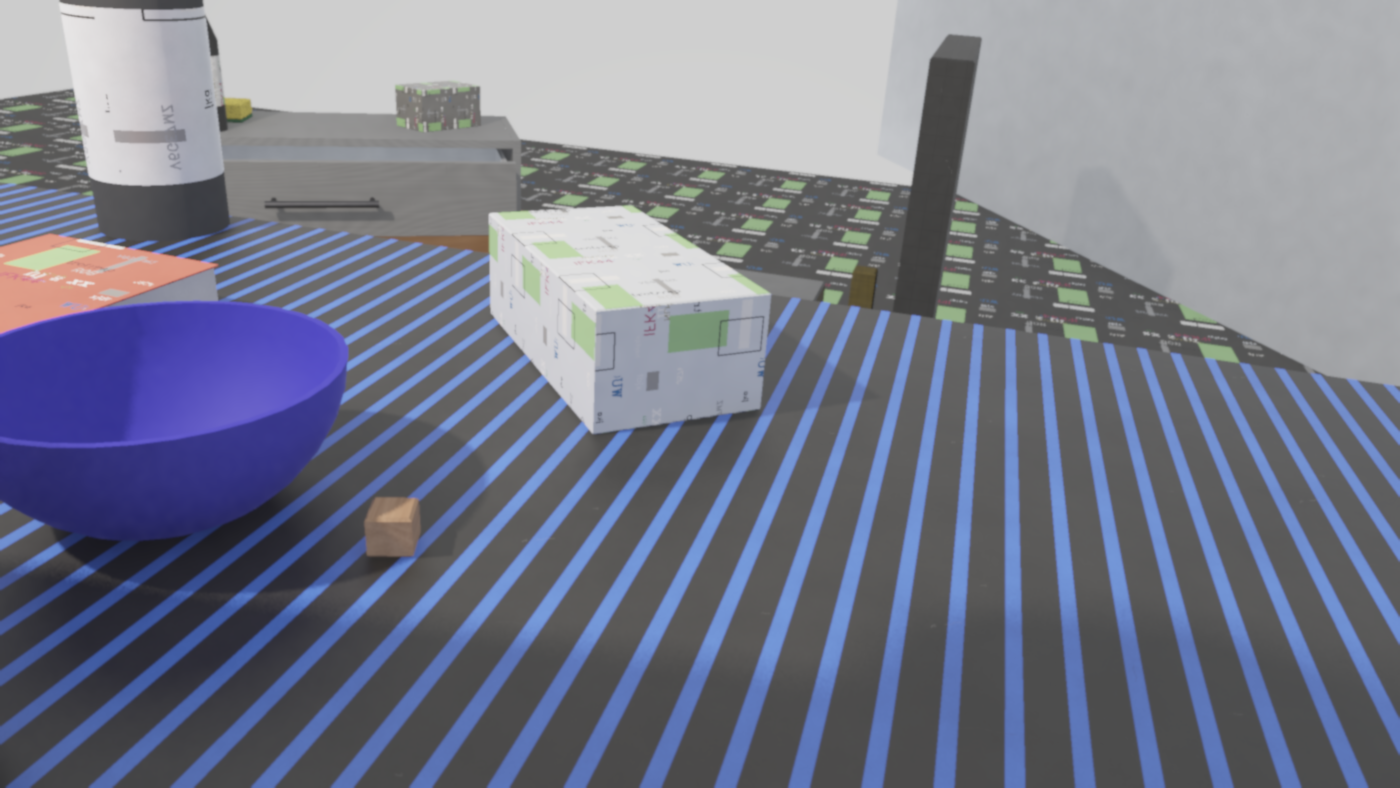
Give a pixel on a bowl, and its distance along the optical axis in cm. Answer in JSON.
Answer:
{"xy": [157, 396], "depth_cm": 45.9}

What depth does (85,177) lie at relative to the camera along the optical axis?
13.251ft

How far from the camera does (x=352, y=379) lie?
543 millimetres

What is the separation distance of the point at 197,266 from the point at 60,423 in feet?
0.644

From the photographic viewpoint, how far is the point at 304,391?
454mm

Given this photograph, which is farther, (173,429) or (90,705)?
(173,429)

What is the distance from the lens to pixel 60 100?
17.926 feet

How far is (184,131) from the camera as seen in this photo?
722 mm

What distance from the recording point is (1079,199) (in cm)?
393.2

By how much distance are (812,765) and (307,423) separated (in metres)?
0.218

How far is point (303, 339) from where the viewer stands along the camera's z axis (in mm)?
456

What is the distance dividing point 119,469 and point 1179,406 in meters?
0.518

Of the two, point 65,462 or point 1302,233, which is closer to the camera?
point 65,462

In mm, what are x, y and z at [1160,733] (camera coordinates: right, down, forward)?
(148, 109, 333)

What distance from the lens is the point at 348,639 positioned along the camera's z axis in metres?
0.350

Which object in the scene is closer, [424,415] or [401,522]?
[401,522]

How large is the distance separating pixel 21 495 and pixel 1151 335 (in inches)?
126.62

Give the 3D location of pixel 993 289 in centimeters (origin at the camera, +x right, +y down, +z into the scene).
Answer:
(97.7, -34.8, 346.3)
